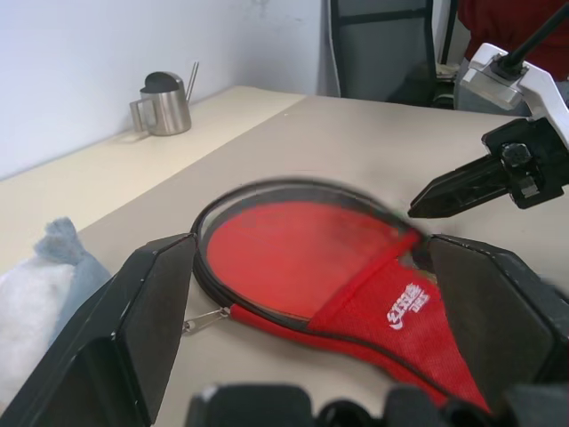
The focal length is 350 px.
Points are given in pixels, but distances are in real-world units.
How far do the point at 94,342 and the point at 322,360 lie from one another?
18.8cm

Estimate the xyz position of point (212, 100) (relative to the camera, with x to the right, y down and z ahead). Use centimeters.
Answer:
(-15.5, -25.6, 76.7)

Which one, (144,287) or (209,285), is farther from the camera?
(209,285)

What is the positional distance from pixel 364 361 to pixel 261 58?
0.818 metres

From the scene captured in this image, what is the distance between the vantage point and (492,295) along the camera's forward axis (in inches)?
2.89

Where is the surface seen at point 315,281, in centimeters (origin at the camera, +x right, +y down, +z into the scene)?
(2.4, 4.8, 26.2)

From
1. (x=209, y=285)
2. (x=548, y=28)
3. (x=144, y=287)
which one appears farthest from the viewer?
(x=209, y=285)

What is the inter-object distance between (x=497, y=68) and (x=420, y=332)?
171 millimetres

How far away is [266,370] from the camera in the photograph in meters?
0.213

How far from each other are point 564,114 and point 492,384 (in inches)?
8.31

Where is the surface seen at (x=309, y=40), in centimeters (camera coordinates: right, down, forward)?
(7.8, -50.2, 98.9)

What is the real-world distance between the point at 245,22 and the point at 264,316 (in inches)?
30.78

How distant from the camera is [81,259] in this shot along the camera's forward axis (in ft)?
0.690

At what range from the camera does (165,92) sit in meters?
0.548

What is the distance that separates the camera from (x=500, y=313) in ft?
0.230

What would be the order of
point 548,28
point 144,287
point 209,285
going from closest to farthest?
point 144,287 < point 548,28 < point 209,285

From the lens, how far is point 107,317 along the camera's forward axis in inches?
2.41

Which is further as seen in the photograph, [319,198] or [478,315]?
[319,198]

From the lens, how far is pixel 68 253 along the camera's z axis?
204 millimetres

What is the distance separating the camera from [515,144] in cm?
23.0

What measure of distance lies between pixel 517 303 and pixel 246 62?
2.866 feet

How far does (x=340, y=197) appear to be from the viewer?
34.2cm
